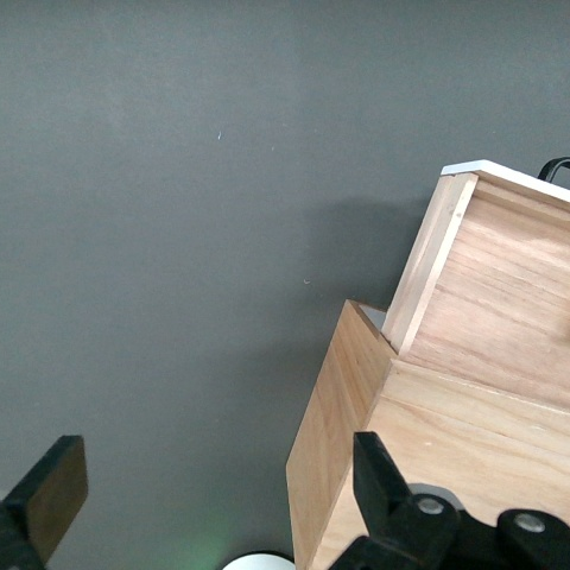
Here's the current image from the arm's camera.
<question>how much do i slide the jaws over and up or down so they're lined up on the open drawer at 527,302
Answer in centimetres. Number only. Positive means right and down.</question>
<answer>(29.8, -2.2)</answer>
<question>In the direction the gripper is pointing, how far off is the box at 437,474, in centimetres? Number only.</question>
<answer>23.2</answer>
<question>fingertips to the open drawer at 527,302, forward component along the tool axis only, in centimetres? Number only.</question>
<answer>31.5</answer>
<question>left or right for the box at 437,474</question>
<answer>right</answer>
<question>Estimate the vertical offset, in the gripper's frame, from the end-effector axis to the box at 437,474. Answer in centimetres. Number only. Count down as positive.</question>
<answer>12.2</answer>
